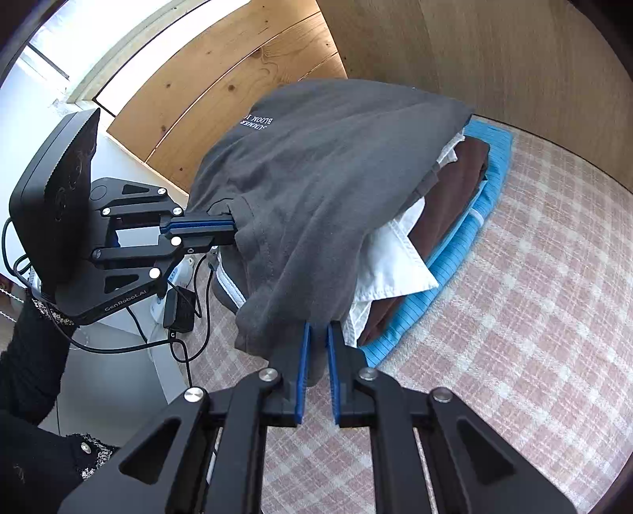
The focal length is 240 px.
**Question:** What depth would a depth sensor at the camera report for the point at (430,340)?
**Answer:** 20.1 cm

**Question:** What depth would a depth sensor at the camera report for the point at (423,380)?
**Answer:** 18.9 cm

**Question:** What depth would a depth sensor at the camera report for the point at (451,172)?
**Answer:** 16.9 cm

